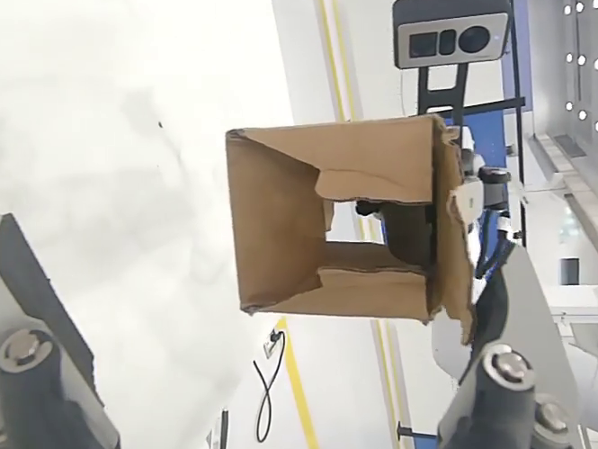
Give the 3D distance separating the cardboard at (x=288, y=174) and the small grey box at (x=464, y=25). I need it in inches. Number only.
6.2
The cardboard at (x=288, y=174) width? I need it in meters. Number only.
0.093
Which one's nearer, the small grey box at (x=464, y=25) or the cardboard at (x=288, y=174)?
cardboard
